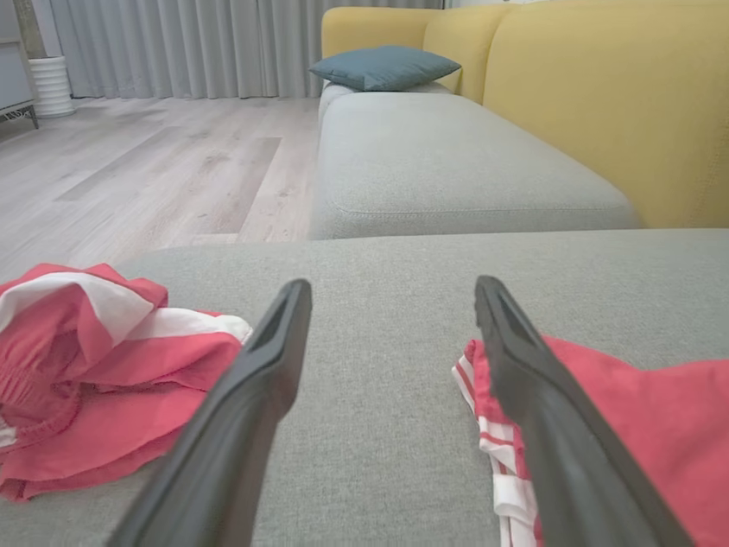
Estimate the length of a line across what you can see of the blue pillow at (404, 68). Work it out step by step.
Physical size ≈ 64.2 cm
Endpoints: (310, 68), (459, 68)
Size in the image = 459 − 310 = 149 px
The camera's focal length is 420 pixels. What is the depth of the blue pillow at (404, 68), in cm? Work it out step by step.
Depth = focal length × physical size / size in the image = 420 × 64.2 / 149 = 181.0 cm
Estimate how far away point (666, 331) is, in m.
0.331
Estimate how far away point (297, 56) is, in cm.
348.8
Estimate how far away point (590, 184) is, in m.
0.761
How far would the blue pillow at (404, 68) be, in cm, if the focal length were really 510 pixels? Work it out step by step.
Depth = focal length × physical size / size in the image = 510 × 64.2 / 149 = 219.7 cm
